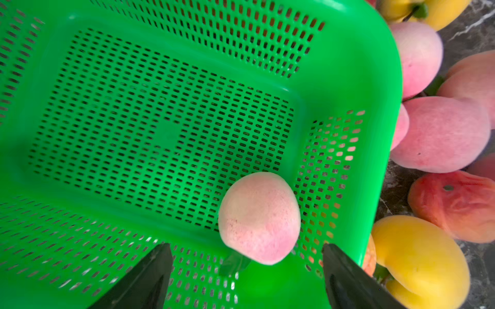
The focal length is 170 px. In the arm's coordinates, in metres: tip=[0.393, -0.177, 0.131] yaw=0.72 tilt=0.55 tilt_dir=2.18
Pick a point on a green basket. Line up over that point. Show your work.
Green basket: pixel (158, 99)
Spot straight below the gripper: (242, 226)
Offset right in the image ≈ -0.095 m
Offset up in the image ≈ 0.119 m
Image right, in the arm's axes = (cos(yaw), sin(yaw)) = (cos(0.72), sin(0.72)) = (0.752, 0.659)
Image up, in the arm's axes = (-sin(yaw), cos(yaw)) = (-0.659, 0.752)
Move = offset right × image right + offset up × image up = -0.095 × (0.752, 0.659) + 0.119 × (-0.659, 0.752) = (-0.150, 0.027) m
Goal = tip + move = (0.393, -0.177) + (-0.150, 0.027) = (0.243, -0.150) m
Length of the move = √((-0.150)² + 0.027²) = 0.152 m
Lined up before moving (within 0.02 m)? 0.152 ≥ 0.02, so no
